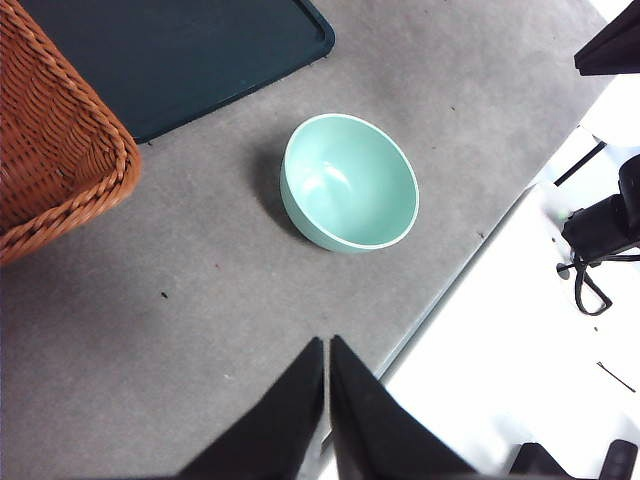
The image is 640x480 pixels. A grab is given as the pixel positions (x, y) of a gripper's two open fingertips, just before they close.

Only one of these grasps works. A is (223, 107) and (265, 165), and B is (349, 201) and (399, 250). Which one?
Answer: B

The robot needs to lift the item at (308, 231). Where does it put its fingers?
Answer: [[334, 201], [419, 229]]

